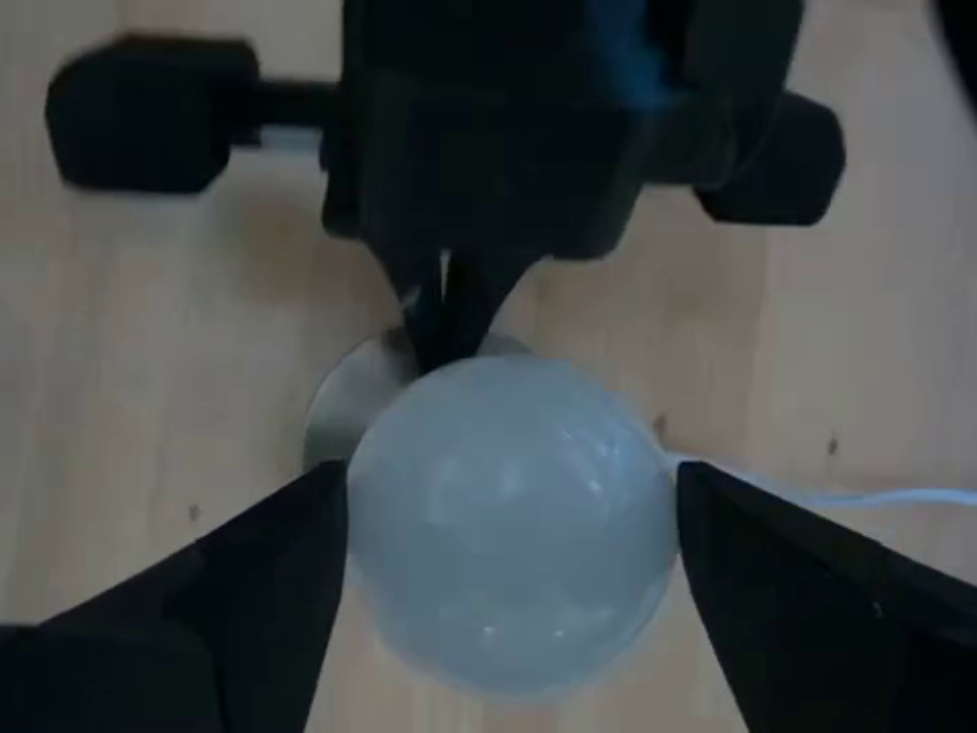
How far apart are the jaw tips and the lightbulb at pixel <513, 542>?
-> 11 millimetres
